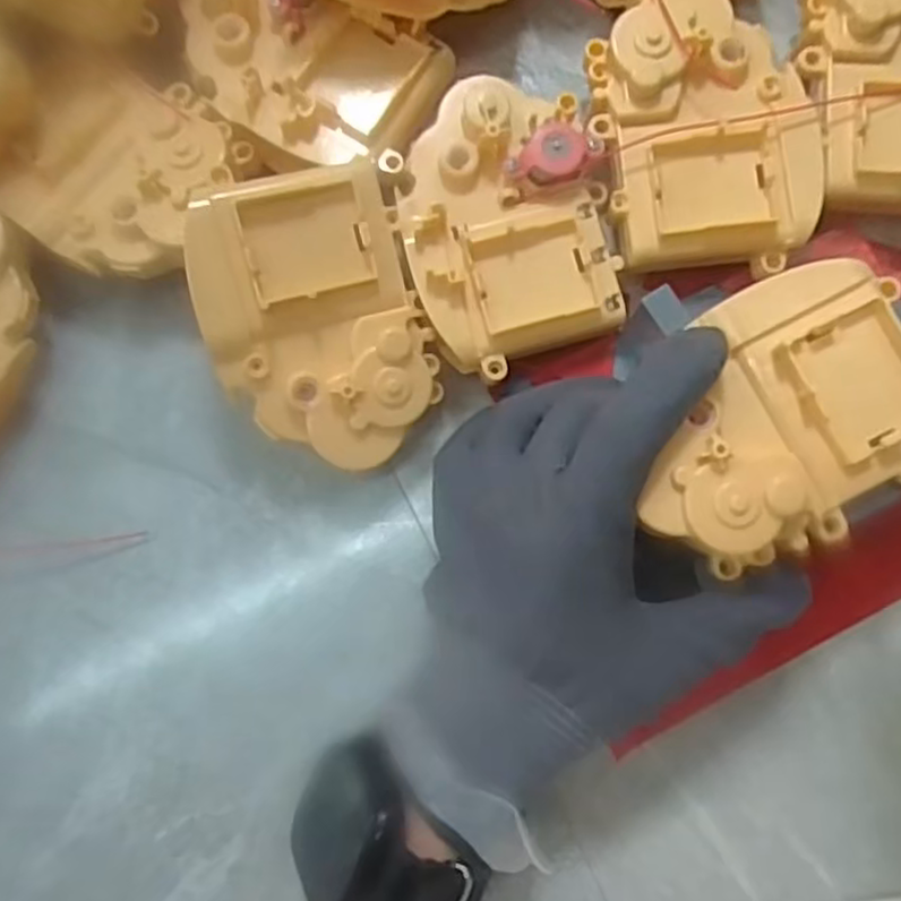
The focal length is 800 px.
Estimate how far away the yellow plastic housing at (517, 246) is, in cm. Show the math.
Edges: (458, 82), (546, 350)
Physical size ≈ 9.7 cm
Size in pixels = √((546 − 458)² + (350 − 82)²) = 282 px
Distance from the camera = focal length × physical size ÷ size in pixels = 800 × 9.7 ÷ 282 = 27.5 cm
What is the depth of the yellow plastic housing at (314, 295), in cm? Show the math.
Edges: (264, 179), (364, 471)
Physical size ≈ 10.4 cm
Size in pixels = √((364 − 264)² + (471 − 179)²) = 309 px
Distance from the camera = focal length × physical size ÷ size in pixels = 800 × 10.4 ÷ 309 = 26.9 cm
